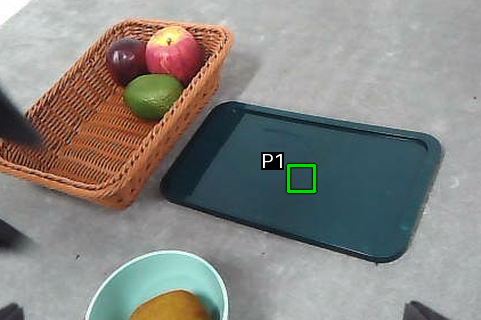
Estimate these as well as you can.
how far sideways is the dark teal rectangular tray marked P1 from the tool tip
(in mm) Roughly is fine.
right by 92mm
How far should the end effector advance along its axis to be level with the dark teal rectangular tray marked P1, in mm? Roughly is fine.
about 403mm
